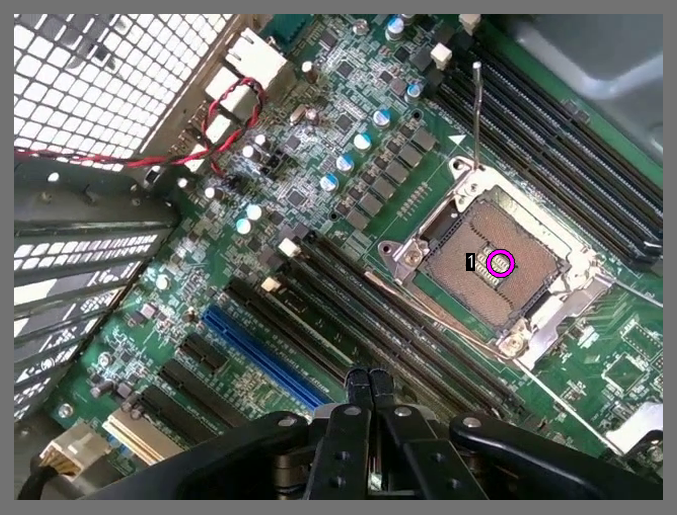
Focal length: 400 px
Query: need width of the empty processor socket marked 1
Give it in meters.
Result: ~0.058 m.
